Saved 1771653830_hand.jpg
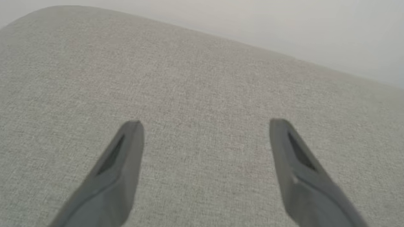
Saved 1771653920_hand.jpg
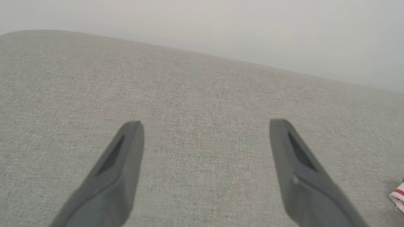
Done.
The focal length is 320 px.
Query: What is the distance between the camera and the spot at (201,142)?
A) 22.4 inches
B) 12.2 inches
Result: B
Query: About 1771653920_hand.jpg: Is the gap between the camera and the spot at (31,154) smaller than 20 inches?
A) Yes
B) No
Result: A
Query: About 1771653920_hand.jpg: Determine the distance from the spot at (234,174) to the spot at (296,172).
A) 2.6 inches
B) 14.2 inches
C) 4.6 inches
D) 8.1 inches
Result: D
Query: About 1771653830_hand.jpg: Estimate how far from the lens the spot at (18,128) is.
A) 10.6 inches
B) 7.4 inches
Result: A
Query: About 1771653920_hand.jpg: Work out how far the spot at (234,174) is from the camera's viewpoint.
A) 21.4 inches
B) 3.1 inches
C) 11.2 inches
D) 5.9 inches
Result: C
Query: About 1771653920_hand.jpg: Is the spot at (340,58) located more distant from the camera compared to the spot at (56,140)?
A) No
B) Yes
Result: B
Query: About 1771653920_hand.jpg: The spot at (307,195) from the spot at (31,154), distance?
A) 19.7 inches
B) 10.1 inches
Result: B
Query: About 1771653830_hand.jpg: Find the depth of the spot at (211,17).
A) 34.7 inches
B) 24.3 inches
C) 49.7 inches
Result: B
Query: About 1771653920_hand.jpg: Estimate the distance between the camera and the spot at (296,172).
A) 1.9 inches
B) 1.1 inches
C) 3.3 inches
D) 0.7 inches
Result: C
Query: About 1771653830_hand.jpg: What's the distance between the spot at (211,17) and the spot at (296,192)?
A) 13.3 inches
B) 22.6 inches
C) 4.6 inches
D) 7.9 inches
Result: B
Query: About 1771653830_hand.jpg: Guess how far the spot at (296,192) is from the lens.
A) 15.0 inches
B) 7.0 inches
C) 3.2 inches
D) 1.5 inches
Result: C
